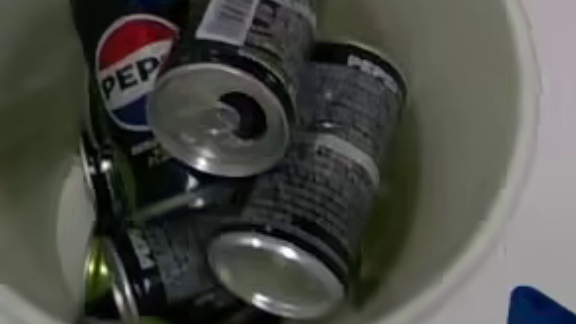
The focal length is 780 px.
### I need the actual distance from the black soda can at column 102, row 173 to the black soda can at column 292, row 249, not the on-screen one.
About 10.5 centimetres.

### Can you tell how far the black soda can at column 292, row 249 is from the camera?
About 26.7 centimetres.

